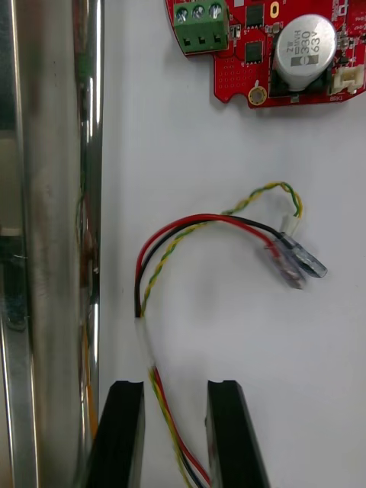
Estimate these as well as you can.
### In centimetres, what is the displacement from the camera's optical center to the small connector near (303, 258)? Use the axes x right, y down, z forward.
[4.9, 0.6, 11.6]

